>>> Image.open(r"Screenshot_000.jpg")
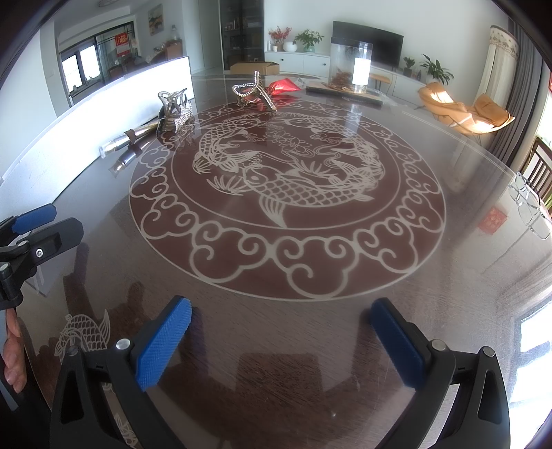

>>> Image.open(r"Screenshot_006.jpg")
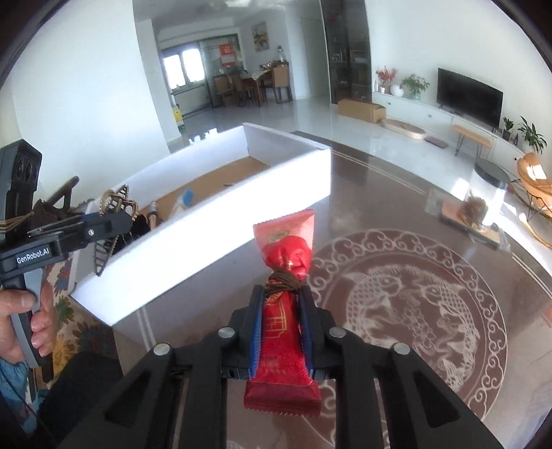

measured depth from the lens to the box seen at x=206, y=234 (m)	0.285
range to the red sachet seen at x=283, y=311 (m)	0.104
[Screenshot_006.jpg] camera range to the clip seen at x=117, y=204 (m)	0.154
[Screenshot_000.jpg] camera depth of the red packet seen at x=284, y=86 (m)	0.310
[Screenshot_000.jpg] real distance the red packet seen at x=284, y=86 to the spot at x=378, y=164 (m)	0.244
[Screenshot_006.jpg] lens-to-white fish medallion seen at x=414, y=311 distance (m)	0.223
